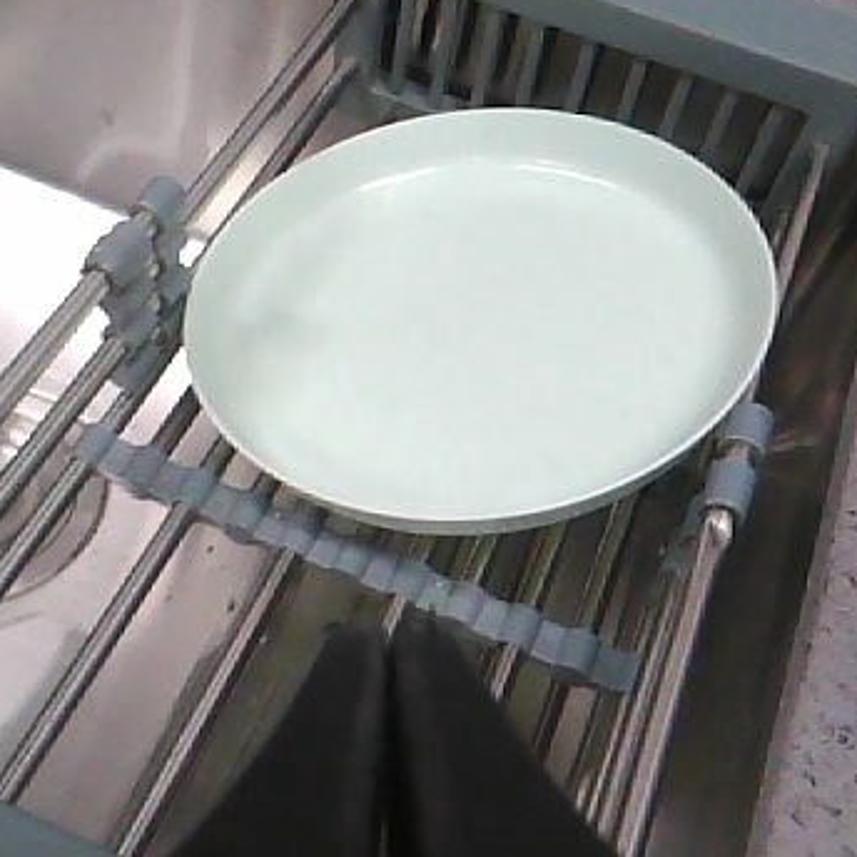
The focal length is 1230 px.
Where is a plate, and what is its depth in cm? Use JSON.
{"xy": [472, 320], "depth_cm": 40.2}
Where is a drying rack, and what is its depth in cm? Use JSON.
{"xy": [477, 1], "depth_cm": 44.2}
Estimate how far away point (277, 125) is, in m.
0.45
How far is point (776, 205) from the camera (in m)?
0.45
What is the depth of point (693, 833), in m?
0.26
